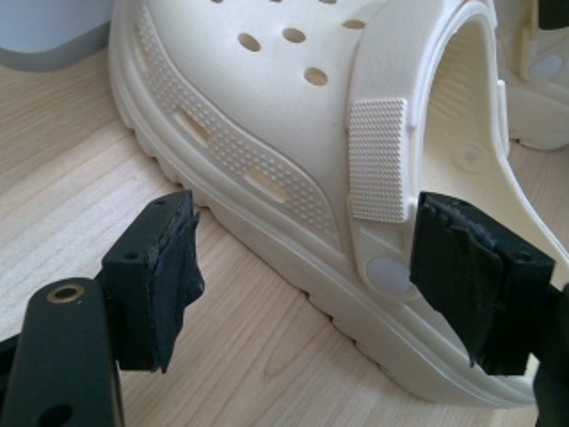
What's nearer the camera in this picture, the point at (324, 73) or the point at (111, 68)? Use a full sentence.
Answer: Comparing the point at (324, 73) and the point at (111, 68), the smaller distance from the camera belongs to the point at (324, 73).
How far away does the point at (171, 66) sit from the point where this was shot? Report lengths in centimetres. Tell me briefly.
Answer: The point at (171, 66) sits 14.1cm from the camera.
Is the point at (415, 109) nearer the camera than the point at (219, 40) is? Return a boolean.
Answer: true
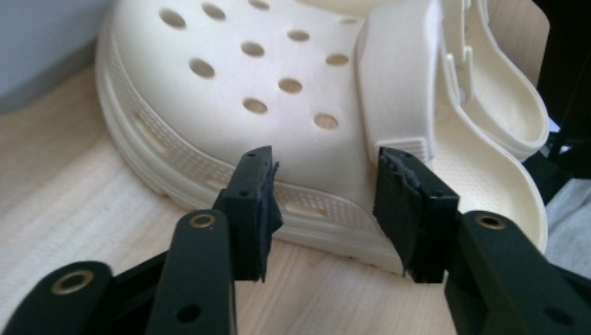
What's nearer the camera in this picture, the point at (404, 110) or the point at (407, 186)? Use a full sentence.
Answer: Comparing the point at (404, 110) and the point at (407, 186), the smaller distance from the camera belongs to the point at (407, 186).
How far away does the point at (474, 182) sit from the point where this was shot? Report lengths in centimetres. Tell me briefly.
Answer: The point at (474, 182) sits 16.9cm from the camera.
Is the point at (565, 253) nearer the camera than the point at (233, 78) is? Return a boolean.
Answer: false
